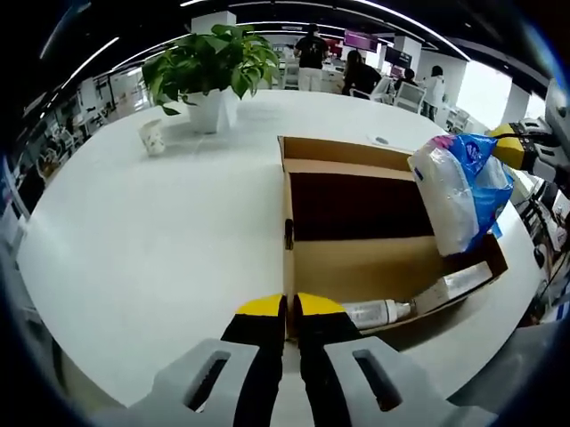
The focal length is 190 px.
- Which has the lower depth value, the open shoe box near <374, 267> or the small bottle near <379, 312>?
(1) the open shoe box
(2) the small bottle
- 2
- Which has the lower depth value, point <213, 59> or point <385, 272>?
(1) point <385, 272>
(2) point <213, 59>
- 1
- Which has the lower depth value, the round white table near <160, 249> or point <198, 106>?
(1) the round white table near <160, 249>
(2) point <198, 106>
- 1
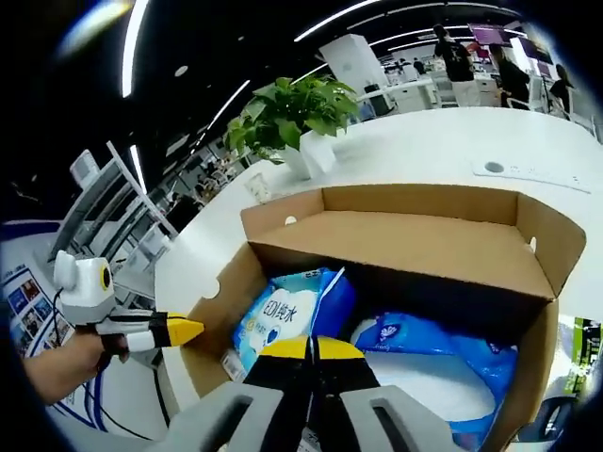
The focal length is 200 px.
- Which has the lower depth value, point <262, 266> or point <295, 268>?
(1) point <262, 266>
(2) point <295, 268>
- 2
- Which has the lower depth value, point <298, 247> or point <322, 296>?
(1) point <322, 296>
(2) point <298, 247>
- 1
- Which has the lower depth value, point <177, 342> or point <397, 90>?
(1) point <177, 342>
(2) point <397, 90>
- 1
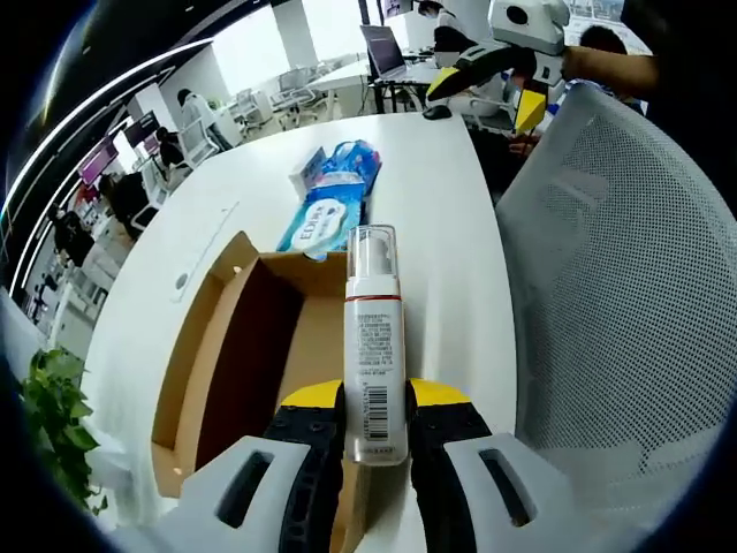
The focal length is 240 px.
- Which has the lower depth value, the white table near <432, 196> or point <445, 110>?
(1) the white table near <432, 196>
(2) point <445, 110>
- 1
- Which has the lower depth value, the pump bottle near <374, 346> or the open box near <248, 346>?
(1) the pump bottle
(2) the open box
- 1
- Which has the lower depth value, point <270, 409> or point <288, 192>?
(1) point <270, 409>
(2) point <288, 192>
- 1
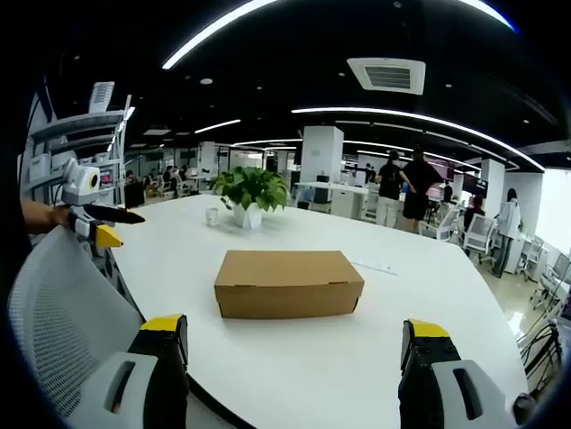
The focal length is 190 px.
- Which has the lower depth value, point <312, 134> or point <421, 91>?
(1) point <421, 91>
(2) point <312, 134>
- 1
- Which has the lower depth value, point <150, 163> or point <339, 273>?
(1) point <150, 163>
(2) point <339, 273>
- 2
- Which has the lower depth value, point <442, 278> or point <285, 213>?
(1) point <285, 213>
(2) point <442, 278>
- 2
